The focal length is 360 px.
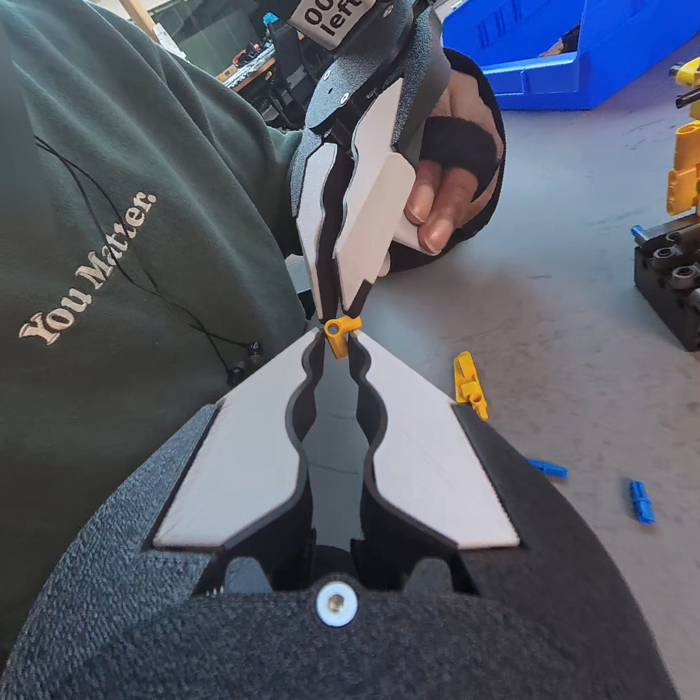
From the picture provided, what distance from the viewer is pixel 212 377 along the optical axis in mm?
250

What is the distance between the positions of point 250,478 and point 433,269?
0.274m

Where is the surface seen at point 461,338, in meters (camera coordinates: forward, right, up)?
(0.245, 0.075, 0.007)

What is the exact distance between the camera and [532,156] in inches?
13.89

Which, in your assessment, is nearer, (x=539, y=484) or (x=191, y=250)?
(x=539, y=484)

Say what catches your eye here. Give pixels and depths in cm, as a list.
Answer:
- blue bin (611, 29): 31.1 cm

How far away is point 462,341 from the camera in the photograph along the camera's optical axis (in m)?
0.243

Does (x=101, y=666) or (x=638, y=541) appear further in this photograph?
(x=638, y=541)

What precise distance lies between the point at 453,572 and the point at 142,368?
8.40 inches

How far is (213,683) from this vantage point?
0.042 m

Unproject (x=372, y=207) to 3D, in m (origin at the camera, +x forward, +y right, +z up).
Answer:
(0.149, 0.009, 0.057)

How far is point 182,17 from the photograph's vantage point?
510.3cm

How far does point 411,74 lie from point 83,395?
0.222 meters

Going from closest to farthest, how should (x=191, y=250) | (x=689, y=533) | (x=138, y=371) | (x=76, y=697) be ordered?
(x=76, y=697)
(x=689, y=533)
(x=138, y=371)
(x=191, y=250)

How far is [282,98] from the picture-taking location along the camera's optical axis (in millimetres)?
3235

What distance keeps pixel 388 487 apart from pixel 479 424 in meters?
0.031

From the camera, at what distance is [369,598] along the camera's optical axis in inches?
1.99

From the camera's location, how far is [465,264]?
11.61 inches
